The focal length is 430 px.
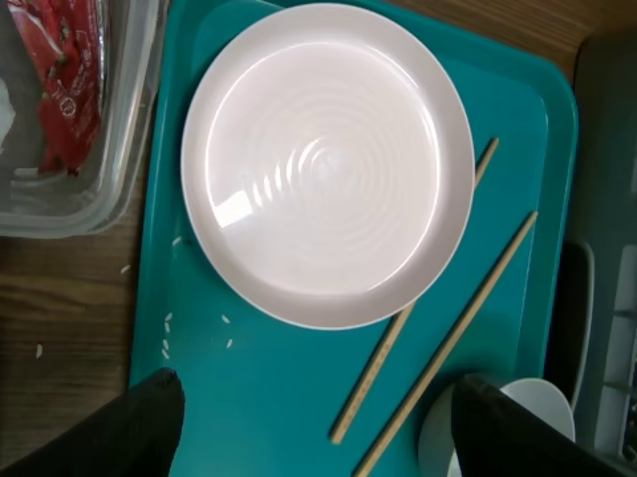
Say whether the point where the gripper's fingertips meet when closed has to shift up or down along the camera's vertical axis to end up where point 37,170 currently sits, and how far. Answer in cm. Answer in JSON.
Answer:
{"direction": "up", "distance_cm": 6.6}

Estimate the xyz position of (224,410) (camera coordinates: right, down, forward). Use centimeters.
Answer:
(-5.5, 10.2, 25.4)

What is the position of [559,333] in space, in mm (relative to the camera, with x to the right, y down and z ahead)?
(194, 76, 344)

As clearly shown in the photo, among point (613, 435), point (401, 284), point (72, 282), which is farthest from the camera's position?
point (613, 435)

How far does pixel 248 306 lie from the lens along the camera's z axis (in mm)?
256

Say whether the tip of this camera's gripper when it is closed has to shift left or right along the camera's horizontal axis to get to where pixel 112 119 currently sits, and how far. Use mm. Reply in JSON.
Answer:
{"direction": "left", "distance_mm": 63}

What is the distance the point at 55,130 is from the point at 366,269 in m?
0.186

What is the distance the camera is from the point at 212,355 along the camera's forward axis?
0.250m

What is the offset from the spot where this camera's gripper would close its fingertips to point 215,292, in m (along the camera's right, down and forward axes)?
(-0.058, -0.003, 0.153)

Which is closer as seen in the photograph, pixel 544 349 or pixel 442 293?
pixel 442 293

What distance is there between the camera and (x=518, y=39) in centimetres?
32.3

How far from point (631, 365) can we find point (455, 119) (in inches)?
8.46

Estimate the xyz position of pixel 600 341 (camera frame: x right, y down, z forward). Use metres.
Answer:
(0.209, 0.076, 0.316)

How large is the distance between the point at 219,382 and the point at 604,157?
320 millimetres

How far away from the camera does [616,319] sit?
30.8 centimetres

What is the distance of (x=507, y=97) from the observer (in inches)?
12.51

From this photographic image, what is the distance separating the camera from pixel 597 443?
1.027ft

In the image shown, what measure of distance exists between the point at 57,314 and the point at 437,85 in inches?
10.06

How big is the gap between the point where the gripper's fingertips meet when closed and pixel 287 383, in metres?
0.182

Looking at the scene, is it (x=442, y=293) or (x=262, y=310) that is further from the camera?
(x=442, y=293)

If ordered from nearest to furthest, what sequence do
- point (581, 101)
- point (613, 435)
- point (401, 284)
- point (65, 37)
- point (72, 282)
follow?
point (65, 37) → point (72, 282) → point (401, 284) → point (613, 435) → point (581, 101)

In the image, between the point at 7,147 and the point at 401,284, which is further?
the point at 401,284

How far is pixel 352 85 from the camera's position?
10.38 inches

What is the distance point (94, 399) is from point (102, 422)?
19.2cm

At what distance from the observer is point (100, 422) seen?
6.8cm

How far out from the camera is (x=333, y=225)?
27.0cm

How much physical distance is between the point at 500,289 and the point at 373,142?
0.156 meters
